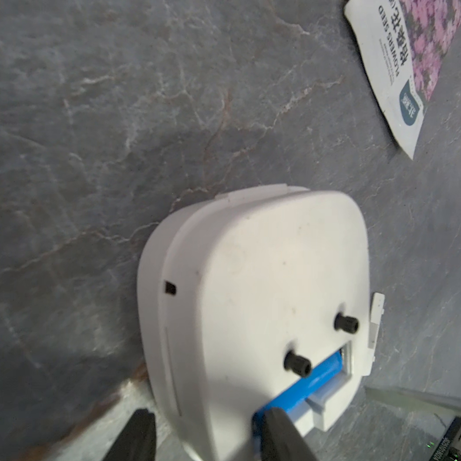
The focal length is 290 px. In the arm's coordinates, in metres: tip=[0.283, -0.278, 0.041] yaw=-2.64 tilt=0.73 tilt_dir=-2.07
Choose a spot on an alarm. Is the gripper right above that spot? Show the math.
Alarm: pixel (270, 288)
Going straight down, the gripper lands at: (203, 423)
Offset right in the picture ~ 0.015 m
Offset up in the picture ~ 0.042 m
Picture right, in the arm's axes = (cos(yaw), sin(yaw)) = (cos(-2.64), sin(-2.64)) = (-0.877, -0.481)
Picture up, in the arm's axes = (-sin(yaw), cos(yaw)) = (0.481, -0.877)
Move = offset right * picture right + offset up * picture up = 0.015 * (-0.877, -0.481) + 0.042 * (0.481, -0.877) = (0.007, -0.044) m
Goal = tip + move = (0.283, -0.278) + (0.007, -0.044) = (0.290, -0.322) m
Length of the move = sqrt(0.007**2 + (-0.044)**2) = 0.045 m
Lined up (within 0.02 m)? 0.045 >= 0.02, so no
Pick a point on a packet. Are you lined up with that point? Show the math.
Packet: pixel (401, 67)
Going straight down, the gripper lands at: (203, 423)
Offset right in the picture ~ 0.171 m
Offset up in the picture ~ 0.155 m
Picture right, in the arm's axes = (cos(yaw), sin(yaw)) = (cos(-2.64), sin(-2.64)) = (-0.877, -0.481)
Picture up, in the arm's axes = (-sin(yaw), cos(yaw)) = (0.481, -0.877)
Move = offset right * picture right + offset up * picture up = 0.171 * (-0.877, -0.481) + 0.155 * (0.481, -0.877) = (-0.075, -0.218) m
Goal = tip + move = (0.283, -0.278) + (-0.075, -0.218) = (0.208, -0.496) m
Length of the move = sqrt((-0.075)**2 + (-0.218)**2) = 0.231 m
Lined up (within 0.02 m)? 0.231 >= 0.02, so no
